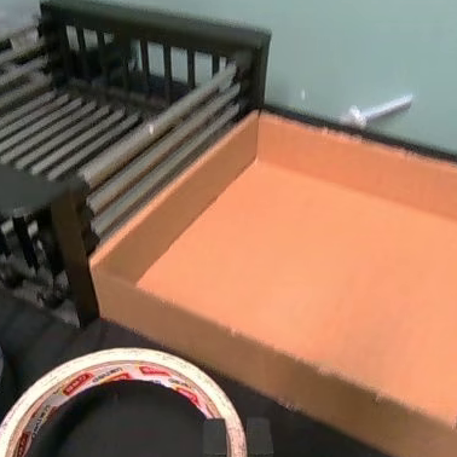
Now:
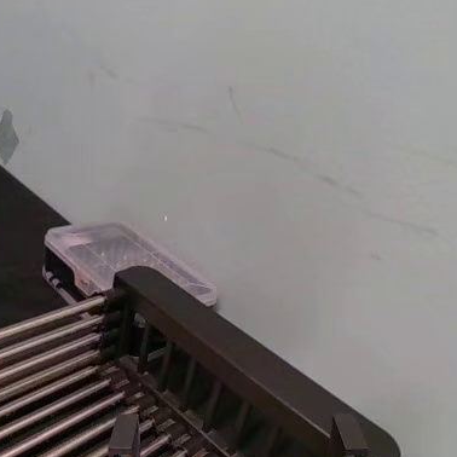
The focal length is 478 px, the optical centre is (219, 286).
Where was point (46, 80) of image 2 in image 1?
out of view
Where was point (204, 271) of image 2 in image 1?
hidden
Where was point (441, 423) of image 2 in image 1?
[313, 41]
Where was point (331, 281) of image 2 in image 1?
out of view
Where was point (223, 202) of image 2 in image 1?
out of view
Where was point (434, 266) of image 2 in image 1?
out of view
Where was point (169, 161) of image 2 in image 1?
out of view
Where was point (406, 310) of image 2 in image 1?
out of view
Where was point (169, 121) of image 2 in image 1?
out of view
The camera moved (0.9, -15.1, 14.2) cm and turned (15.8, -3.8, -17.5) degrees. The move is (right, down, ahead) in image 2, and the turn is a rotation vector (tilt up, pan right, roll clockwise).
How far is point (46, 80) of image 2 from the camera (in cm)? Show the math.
Same point in image 1: out of view, so can't triangulate
Estimated depth ≈ 57.2 cm
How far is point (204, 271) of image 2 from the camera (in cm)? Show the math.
Same point in image 1: hidden, so can't triangulate
Estimated depth ≈ 44.7 cm
